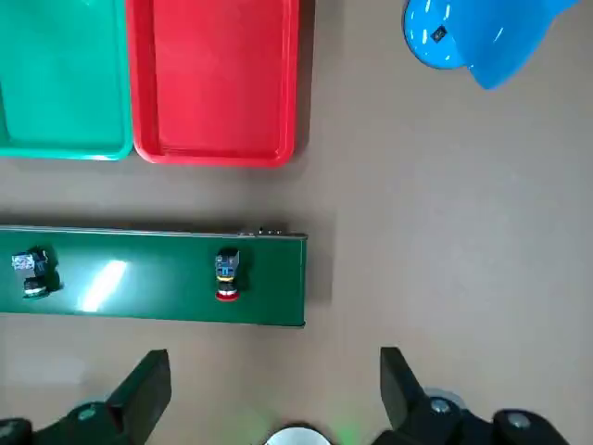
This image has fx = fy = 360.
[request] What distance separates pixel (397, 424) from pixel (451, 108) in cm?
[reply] roughly 57.9 cm
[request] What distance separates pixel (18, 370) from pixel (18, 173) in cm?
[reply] roughly 40.3 cm
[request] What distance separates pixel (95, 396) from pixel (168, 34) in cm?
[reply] roughly 70.8 cm
